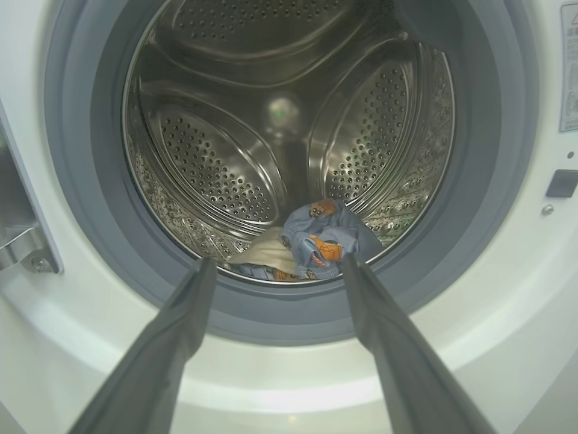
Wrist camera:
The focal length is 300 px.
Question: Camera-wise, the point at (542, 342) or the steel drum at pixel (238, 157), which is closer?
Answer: the point at (542, 342)

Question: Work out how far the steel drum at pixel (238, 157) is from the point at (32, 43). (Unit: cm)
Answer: 39.5 cm

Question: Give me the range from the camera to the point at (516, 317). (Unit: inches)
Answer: 10.1 in

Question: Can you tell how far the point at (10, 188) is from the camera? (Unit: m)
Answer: 0.189 m

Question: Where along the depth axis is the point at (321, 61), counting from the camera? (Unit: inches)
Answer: 19.0 in

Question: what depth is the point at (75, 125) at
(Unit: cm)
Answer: 18.0 cm

